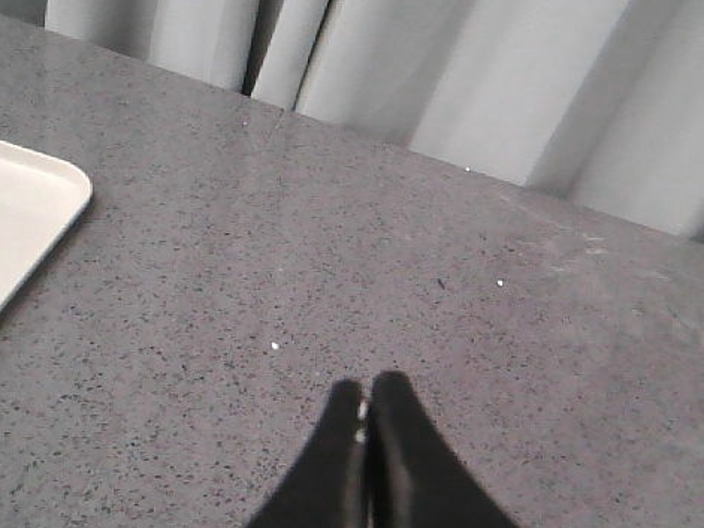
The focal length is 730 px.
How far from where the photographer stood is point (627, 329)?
1.885 feet

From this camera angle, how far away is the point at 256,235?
53.2cm

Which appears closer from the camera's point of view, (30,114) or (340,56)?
(30,114)

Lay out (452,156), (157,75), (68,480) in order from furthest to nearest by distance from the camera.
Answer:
(452,156) → (157,75) → (68,480)

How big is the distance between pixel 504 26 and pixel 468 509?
628 millimetres

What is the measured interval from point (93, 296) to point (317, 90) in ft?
1.041

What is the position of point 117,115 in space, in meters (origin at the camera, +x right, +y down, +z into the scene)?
(-0.189, -0.120, 0.595)

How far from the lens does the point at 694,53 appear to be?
63.0 centimetres

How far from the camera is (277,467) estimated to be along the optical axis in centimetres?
39.1

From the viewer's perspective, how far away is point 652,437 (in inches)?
19.23

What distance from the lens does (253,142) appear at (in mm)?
624

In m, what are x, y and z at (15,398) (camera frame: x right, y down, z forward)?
(-0.168, 0.067, 0.378)

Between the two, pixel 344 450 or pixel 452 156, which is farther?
pixel 452 156

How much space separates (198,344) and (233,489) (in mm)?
97

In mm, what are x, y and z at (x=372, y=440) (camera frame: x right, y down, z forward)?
(3, 22, 92)

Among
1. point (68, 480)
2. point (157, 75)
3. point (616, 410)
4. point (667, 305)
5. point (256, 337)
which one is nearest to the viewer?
point (68, 480)

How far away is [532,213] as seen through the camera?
672 millimetres

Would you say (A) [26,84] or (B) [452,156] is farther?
(B) [452,156]

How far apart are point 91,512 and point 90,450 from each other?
3.3 cm

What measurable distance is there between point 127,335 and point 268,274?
0.109m

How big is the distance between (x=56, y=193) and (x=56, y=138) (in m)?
0.073

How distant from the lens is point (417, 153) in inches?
27.43

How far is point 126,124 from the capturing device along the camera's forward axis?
1.933ft
